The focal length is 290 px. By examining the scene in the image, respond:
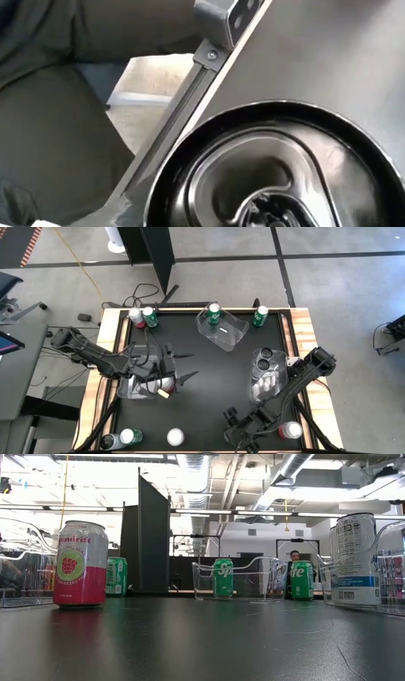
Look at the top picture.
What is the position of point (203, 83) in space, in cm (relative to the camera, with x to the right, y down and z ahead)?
(0.2, -2.3, 22.6)

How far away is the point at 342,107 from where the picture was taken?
0.709ft

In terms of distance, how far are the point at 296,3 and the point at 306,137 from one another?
8.04 inches

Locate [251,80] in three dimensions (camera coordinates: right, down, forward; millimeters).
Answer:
(40, -26, 232)

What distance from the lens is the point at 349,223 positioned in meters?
0.064

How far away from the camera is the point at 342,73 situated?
223mm

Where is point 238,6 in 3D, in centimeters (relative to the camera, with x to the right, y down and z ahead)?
(2.4, -7.1, 19.2)

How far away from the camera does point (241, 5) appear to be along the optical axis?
0.639 ft

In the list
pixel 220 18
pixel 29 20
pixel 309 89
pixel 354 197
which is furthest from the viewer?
pixel 29 20

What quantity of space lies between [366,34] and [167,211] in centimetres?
22.7

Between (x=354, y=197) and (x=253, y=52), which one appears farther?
(x=253, y=52)

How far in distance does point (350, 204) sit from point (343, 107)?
0.170 metres

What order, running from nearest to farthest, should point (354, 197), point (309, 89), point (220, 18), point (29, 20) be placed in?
point (354, 197), point (220, 18), point (309, 89), point (29, 20)

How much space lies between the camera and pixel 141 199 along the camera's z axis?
75mm

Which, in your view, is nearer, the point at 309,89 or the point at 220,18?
the point at 220,18

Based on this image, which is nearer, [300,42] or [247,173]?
[247,173]

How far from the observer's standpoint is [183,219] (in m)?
0.073

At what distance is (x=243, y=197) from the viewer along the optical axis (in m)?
0.072

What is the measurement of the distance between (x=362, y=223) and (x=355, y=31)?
210 millimetres

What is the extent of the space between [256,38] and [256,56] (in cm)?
1.7

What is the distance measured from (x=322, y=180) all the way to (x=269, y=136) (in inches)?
0.68

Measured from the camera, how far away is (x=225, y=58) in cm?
22.3

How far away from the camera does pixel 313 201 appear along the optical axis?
0.220ft
